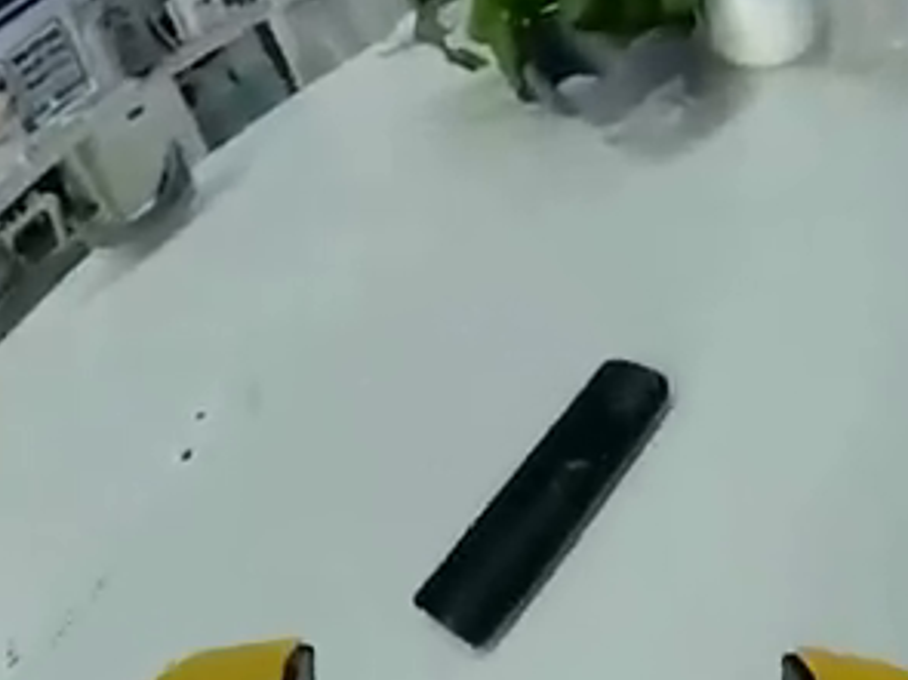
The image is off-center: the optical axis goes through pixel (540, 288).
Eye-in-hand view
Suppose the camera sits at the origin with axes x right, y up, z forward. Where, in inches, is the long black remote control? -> (-0.3, -3.2, 10.6)
